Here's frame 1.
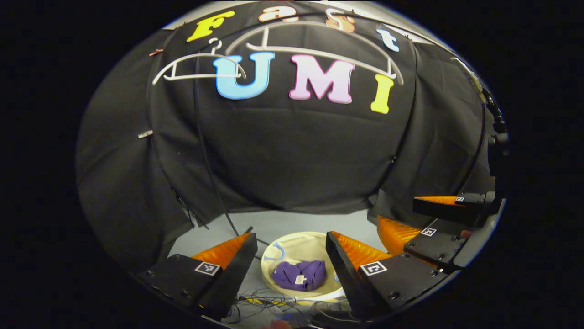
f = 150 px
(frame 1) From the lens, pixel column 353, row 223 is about 44.4 in away.
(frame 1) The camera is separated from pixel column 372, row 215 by 43.9 in.
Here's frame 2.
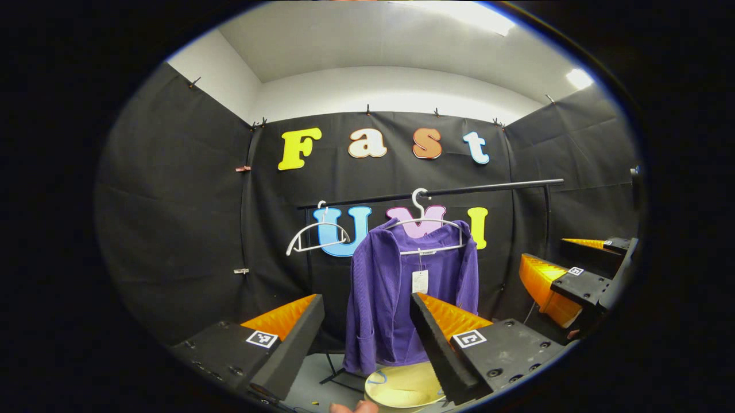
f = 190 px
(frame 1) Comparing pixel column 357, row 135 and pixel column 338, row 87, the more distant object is pixel column 357, row 135.
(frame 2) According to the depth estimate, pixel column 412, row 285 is 19.0 in from the camera.
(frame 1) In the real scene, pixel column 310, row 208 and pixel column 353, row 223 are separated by 17.3 in, point to point.
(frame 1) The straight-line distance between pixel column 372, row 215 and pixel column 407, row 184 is 19.0 in.
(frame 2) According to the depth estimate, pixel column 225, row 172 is 31.2 in from the camera.
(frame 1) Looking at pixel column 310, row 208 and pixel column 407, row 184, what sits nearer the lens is pixel column 407, row 184.
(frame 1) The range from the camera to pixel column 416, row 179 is 30.3 in.
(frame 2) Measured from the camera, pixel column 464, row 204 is 36.5 in away.
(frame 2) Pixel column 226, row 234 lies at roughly 31.2 in from the camera.
